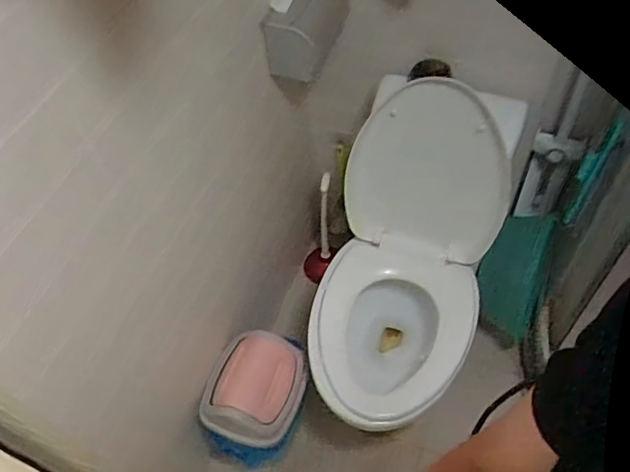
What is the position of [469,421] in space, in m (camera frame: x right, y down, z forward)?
(0.404, 0.484, 1.453)

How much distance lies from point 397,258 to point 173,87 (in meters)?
0.66

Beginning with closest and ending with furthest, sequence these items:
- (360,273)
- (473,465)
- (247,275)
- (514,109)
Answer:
(473,465) → (514,109) → (360,273) → (247,275)

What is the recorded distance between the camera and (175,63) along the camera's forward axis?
1212mm

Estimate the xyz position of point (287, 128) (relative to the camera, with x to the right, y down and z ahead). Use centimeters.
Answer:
(-7.2, -28.0, 145.3)

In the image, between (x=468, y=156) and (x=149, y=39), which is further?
(x=468, y=156)

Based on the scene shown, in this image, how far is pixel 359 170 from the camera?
128.9 centimetres

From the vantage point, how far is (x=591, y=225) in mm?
1237

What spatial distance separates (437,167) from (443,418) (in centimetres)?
65.7

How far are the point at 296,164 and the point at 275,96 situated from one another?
27.7cm

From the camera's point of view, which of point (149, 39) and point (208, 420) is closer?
point (149, 39)

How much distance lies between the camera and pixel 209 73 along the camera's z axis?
4.122ft

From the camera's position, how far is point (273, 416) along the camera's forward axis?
1238 millimetres

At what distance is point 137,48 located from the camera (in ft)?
3.59

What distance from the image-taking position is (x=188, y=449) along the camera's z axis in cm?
134.5

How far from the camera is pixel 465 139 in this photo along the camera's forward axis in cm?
123.2

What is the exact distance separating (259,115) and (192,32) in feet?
0.99

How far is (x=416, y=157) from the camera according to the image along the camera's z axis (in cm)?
127.2

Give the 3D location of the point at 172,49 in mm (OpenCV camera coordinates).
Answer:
(-300, -391, 1168)

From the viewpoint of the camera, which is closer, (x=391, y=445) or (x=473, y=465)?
(x=473, y=465)

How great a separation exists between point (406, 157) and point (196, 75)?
0.52 m

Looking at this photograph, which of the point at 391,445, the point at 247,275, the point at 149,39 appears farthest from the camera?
the point at 247,275

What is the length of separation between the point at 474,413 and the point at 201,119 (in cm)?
104.4
